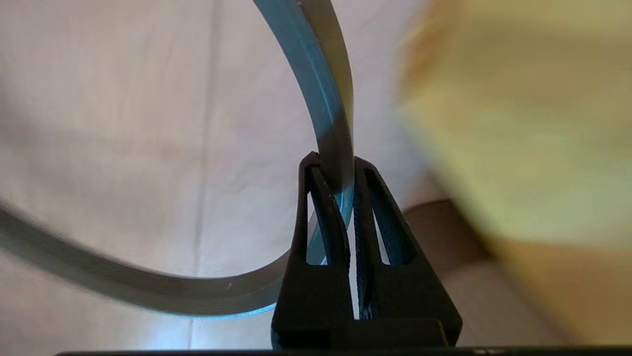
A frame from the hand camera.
The vector from the surface at x=165, y=54 to the surface at x=392, y=129 has a length of 0.207 m.
The camera sees the surface at x=195, y=158 at a depth of 0.279 m.
Seen from the camera, the surface at x=165, y=54 lies at a depth of 0.230 m.
In this image, the depth of the surface at x=280, y=170 is roughly 0.306 m.
The camera depth at the surface at x=392, y=129 is 0.313 m.
